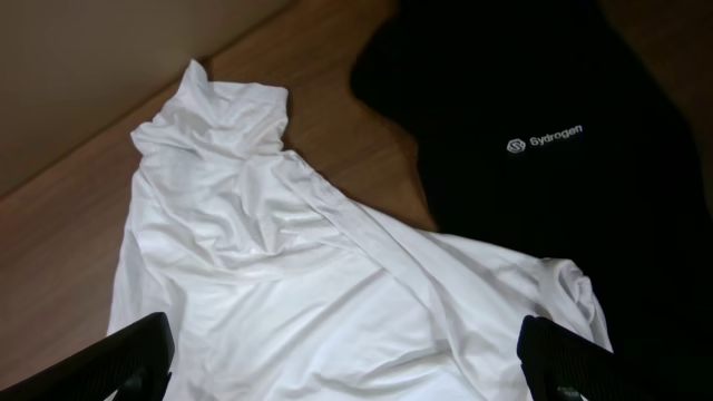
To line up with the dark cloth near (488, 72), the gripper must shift right.
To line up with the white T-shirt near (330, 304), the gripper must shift left.
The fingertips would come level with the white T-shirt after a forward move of 275 mm.
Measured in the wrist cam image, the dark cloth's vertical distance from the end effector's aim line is 31 mm up.
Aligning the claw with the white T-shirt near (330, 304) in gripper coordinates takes 30 mm left and 227 mm down.
